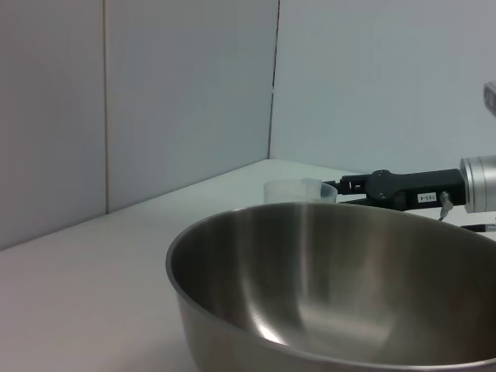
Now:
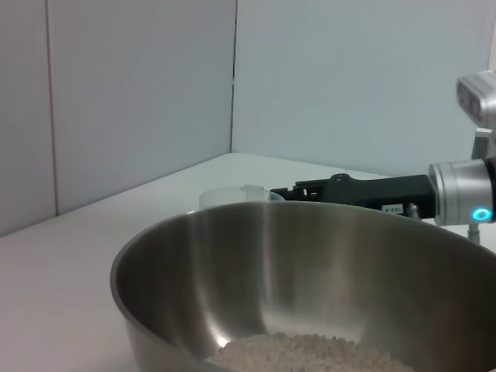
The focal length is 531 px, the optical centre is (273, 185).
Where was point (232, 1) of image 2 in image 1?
[274, 13]
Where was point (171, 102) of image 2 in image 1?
[215, 109]
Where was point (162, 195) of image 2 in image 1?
[205, 196]
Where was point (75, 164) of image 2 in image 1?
[127, 166]
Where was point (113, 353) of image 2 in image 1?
[164, 336]
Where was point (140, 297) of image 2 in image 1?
[191, 283]
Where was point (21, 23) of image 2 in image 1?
[83, 35]
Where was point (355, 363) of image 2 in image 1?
[385, 355]
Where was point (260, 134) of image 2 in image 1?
[298, 141]
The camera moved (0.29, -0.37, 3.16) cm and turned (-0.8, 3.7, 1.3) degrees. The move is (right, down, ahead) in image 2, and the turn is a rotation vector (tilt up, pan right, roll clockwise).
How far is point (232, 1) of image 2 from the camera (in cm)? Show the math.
Same point in image 1: (274, 13)
Lens distortion: small
Corrected for the turn = (274, 13) rotated by (0.8, -3.7, -1.3) degrees = (236, 5)
Shift in x = 236 − 232 = 4 px, too small to triangulate
Depth ≈ 83.9 cm
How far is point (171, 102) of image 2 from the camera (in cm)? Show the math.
Same point in image 1: (215, 109)
Lens distortion: small
Corrected for the turn = (215, 109) rotated by (0.8, -3.7, -1.3) degrees = (178, 102)
Shift in x = 178 − 171 = 7 px, too small to triangulate
Depth ≈ 73.9 cm
